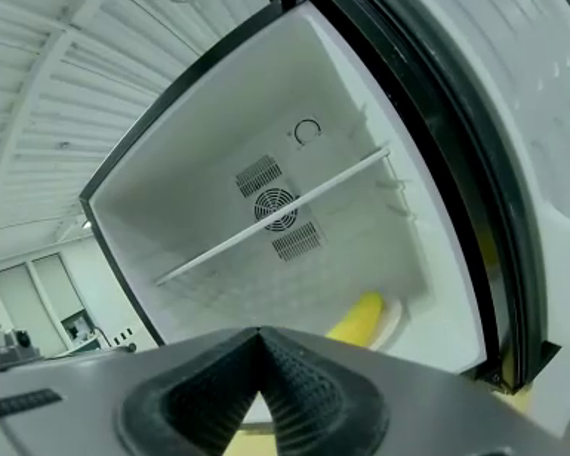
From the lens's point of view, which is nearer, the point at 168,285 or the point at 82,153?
the point at 168,285

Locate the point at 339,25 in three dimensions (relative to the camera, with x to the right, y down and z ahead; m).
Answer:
(0.052, -0.176, 0.154)

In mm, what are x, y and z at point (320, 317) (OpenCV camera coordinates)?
(75, 184, 443)

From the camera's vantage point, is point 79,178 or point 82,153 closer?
point 82,153

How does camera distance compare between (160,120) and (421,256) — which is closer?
(160,120)

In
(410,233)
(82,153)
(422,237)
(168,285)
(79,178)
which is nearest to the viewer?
(422,237)

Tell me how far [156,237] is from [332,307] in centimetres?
35.8

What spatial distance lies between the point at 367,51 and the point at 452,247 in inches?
7.28

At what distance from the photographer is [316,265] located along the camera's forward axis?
1.408 feet

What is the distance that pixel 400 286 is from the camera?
395 mm

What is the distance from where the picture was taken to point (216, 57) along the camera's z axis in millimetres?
181

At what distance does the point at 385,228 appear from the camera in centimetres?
38.1

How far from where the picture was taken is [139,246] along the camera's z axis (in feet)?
1.009

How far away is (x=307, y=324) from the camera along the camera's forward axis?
451 mm

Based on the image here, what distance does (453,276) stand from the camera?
0.199 meters

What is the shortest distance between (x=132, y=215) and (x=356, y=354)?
14.38 inches

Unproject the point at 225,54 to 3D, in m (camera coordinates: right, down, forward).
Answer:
(-0.055, -0.170, 0.180)

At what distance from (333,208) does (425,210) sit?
0.206m

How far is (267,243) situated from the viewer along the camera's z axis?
43.9cm

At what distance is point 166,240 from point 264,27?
351 millimetres

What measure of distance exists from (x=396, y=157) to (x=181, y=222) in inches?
15.51

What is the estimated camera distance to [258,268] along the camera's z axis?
454mm

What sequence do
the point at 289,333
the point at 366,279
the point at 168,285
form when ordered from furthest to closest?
the point at 366,279, the point at 168,285, the point at 289,333
